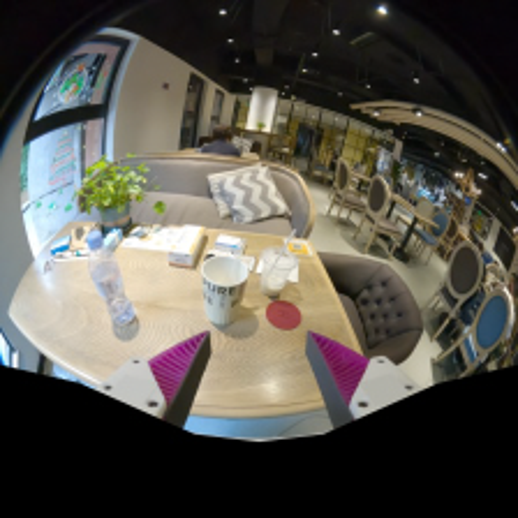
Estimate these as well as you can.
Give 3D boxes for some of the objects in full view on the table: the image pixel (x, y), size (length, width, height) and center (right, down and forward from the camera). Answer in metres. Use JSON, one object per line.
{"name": "white paper cup", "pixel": [223, 280], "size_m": [0.090, 0.089, 0.130], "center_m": [-0.078, 0.073, 0.415]}

